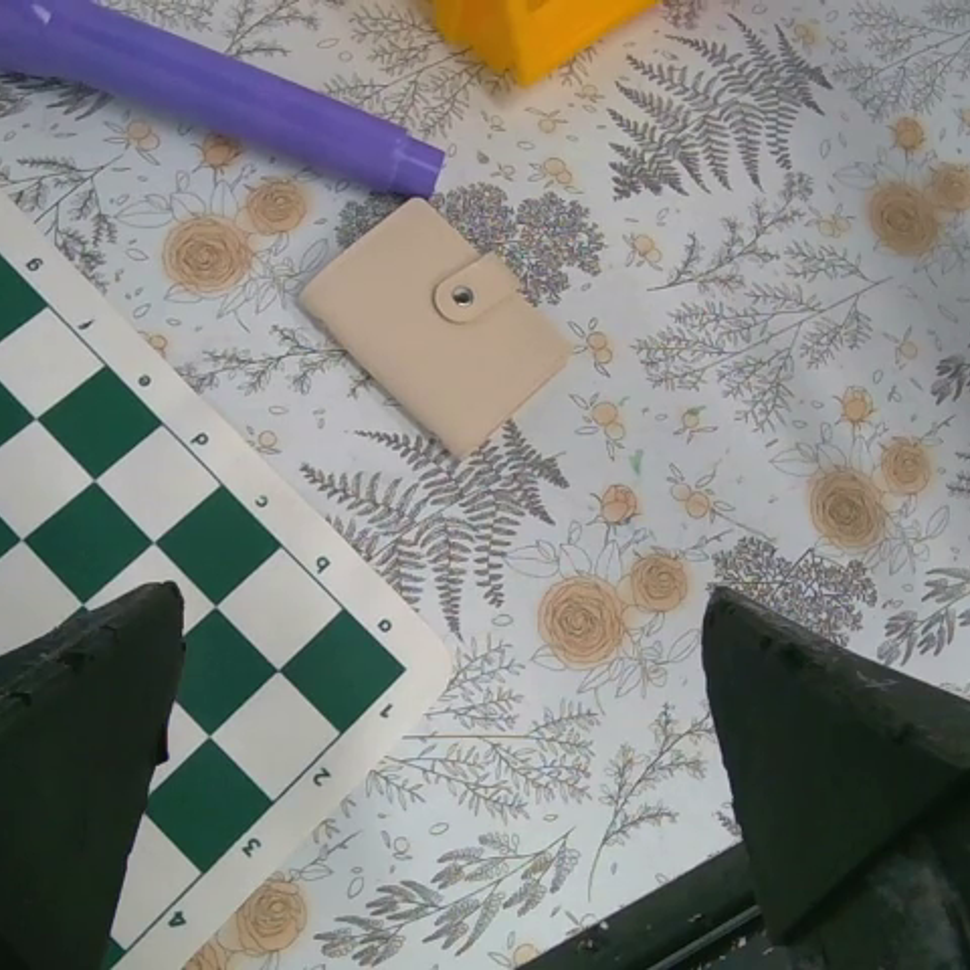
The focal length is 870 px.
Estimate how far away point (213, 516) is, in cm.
36.6
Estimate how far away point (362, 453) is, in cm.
38.5
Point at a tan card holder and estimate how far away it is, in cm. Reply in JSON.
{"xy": [417, 302], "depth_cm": 38.6}
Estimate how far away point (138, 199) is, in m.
0.40
